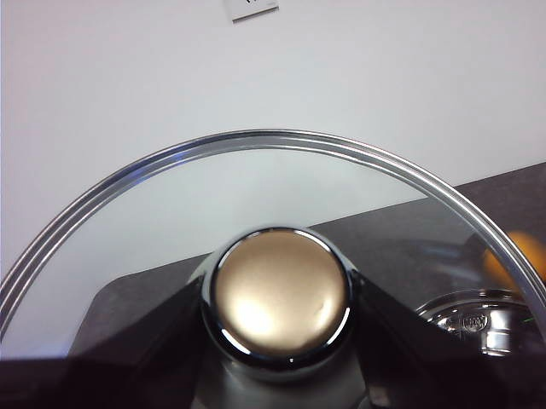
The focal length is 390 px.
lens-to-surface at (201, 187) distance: 810 mm
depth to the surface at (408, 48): 750 mm
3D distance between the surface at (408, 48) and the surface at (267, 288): 762 mm
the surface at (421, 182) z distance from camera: 183 mm
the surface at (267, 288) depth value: 108 mm
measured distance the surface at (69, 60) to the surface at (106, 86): 78 mm
